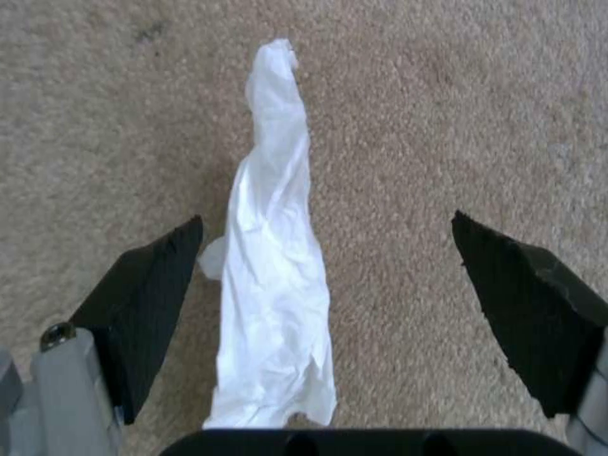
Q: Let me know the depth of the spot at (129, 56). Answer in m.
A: 0.17 meters
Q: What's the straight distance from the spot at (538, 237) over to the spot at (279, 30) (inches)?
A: 7 inches
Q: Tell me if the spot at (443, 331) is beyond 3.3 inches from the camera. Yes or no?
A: Yes
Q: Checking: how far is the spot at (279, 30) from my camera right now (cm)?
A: 18 centimeters
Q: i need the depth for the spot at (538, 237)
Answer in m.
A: 0.19 meters
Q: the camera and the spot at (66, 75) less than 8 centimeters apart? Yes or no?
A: No
